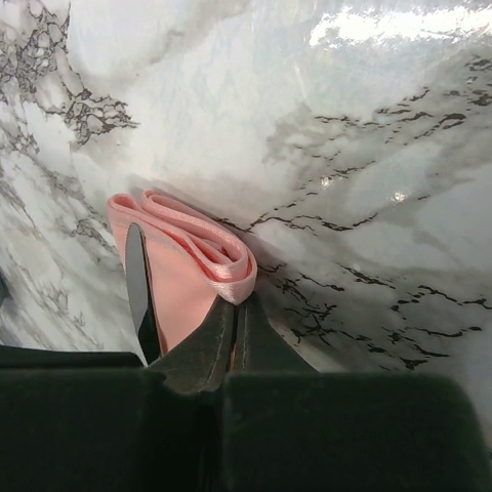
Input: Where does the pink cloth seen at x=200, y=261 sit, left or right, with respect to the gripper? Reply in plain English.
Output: The pink cloth? left.
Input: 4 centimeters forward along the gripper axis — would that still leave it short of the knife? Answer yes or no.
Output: No.
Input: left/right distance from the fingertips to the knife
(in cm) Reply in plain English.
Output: 4.8 centimeters to the left to line up with the knife.
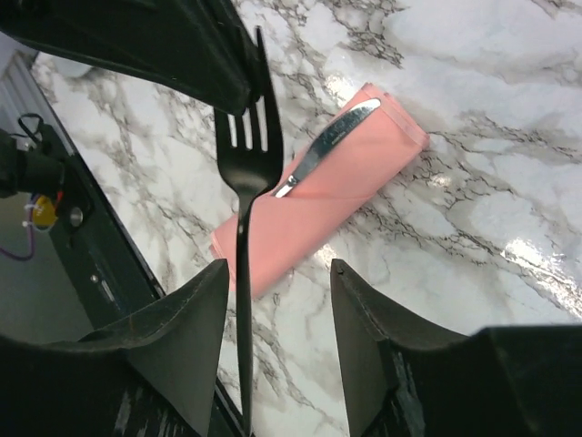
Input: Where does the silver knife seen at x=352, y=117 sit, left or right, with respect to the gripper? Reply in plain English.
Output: The silver knife? right.
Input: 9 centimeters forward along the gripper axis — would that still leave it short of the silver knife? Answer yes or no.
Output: Yes.
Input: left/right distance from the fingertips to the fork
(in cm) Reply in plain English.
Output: 1.0 centimeters to the left to line up with the fork.
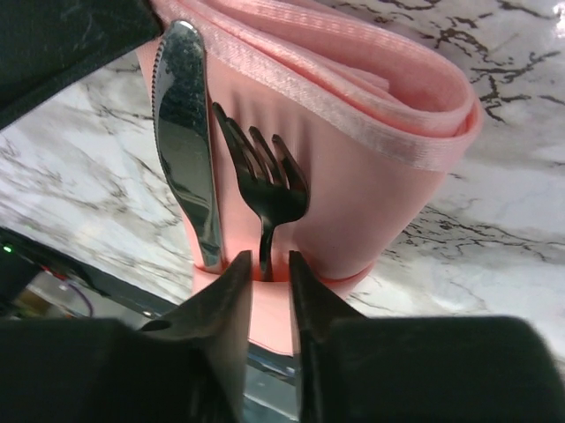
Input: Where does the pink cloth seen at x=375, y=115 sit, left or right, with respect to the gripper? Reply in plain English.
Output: The pink cloth? right.
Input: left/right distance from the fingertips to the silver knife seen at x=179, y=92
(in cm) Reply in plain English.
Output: 2.2 centimeters to the left to line up with the silver knife.
